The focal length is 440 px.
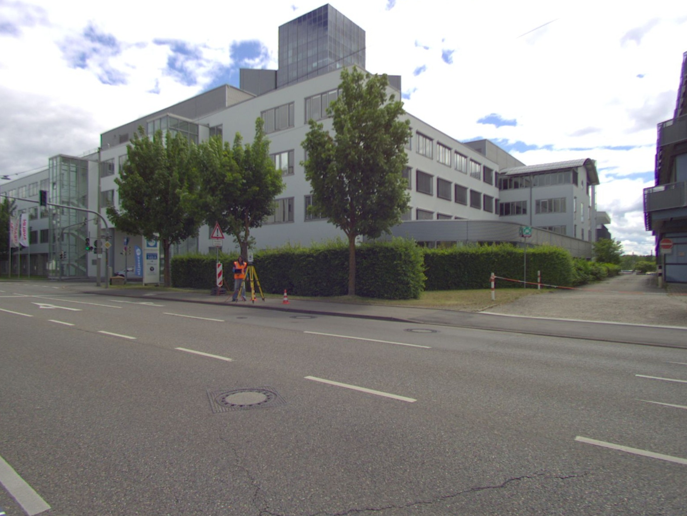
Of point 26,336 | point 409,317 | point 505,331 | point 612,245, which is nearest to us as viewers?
point 26,336

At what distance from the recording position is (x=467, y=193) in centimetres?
5415

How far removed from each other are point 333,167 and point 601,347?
9662 mm

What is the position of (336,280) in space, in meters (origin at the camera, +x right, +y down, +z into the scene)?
(-0.33, 0.96, 19.24)

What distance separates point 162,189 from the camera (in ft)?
82.7

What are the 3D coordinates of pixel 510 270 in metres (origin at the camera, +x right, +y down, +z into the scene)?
(8.77, 0.65, 24.09)

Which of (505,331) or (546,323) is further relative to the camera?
(546,323)

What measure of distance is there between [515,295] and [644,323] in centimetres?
765

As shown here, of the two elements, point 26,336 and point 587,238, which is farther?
point 587,238

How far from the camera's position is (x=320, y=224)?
32.8 meters

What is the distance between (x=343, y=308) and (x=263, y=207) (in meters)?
9.99

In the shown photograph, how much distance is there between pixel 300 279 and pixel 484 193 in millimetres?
43867

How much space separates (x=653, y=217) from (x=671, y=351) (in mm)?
25815

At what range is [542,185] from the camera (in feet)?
225

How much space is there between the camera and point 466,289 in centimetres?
2418

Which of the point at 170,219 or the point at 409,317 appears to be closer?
the point at 409,317

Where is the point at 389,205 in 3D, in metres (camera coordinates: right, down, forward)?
(1.60, -1.81, 15.95)

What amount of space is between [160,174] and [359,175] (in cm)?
1447

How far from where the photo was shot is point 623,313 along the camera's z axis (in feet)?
43.2

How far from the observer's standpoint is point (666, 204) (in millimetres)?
24965

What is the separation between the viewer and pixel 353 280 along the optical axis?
1762 centimetres

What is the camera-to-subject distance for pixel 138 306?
52.6 feet

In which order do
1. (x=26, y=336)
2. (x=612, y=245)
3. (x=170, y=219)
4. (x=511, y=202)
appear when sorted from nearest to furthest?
(x=26, y=336) → (x=170, y=219) → (x=612, y=245) → (x=511, y=202)
